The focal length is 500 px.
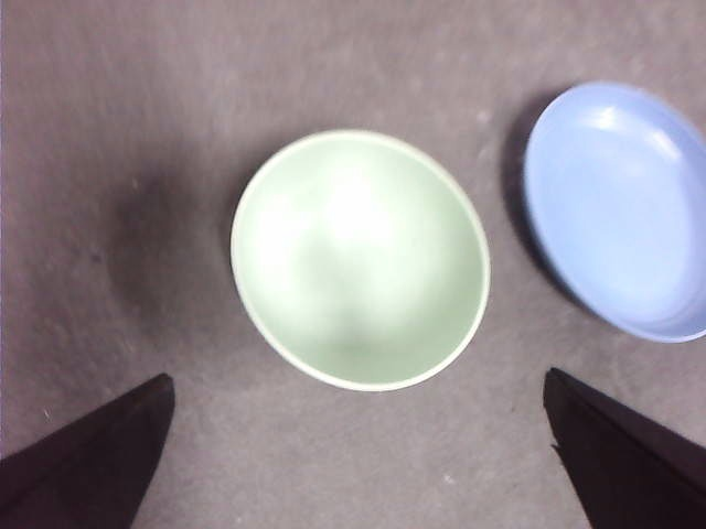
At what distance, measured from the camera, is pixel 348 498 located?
271mm

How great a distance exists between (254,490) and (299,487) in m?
0.023

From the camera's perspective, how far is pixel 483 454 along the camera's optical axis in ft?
0.993

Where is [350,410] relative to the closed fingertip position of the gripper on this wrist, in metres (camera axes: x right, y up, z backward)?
(-0.007, -0.053, -0.161)

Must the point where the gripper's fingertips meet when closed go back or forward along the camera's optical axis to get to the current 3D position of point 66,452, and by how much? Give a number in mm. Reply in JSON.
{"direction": "back", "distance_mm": 37}

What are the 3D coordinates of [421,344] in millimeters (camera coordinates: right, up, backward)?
(32, -42, -267)

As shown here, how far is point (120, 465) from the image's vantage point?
0.327ft

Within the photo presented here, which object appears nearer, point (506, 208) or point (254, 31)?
point (254, 31)

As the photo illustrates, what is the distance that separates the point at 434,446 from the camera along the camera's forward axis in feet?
0.965

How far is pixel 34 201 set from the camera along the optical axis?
0.261 m

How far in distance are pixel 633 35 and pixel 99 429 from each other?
52.5cm

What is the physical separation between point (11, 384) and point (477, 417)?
0.817 feet

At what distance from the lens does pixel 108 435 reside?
3.75 inches

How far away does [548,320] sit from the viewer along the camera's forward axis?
0.344 metres

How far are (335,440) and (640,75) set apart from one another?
1.333ft

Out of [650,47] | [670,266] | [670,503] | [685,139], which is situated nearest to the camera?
[670,503]

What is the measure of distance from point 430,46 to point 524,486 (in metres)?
0.309

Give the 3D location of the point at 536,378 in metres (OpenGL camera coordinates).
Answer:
(0.114, -0.074, -0.328)

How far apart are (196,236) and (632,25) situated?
433 millimetres

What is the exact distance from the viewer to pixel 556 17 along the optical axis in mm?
429

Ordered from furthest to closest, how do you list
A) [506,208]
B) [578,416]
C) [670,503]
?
[506,208], [578,416], [670,503]

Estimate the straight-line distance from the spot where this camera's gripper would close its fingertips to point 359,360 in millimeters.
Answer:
140

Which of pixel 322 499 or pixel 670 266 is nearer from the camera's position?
pixel 322 499

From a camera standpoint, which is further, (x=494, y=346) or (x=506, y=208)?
(x=506, y=208)

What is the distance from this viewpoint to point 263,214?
0.871 ft

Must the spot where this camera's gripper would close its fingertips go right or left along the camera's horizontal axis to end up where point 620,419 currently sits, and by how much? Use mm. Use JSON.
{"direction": "right", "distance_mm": 47}

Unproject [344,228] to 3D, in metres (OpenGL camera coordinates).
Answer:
(-0.011, 0.023, -0.315)
